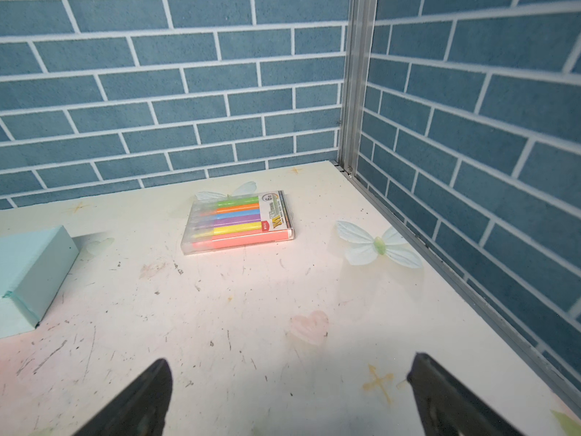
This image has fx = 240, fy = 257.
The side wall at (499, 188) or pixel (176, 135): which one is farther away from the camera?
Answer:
pixel (176, 135)
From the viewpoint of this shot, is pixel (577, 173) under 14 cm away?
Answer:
no
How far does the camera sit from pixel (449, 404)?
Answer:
roughly 0.069 m
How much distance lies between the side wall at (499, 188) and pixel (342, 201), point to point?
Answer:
roughly 0.189 m
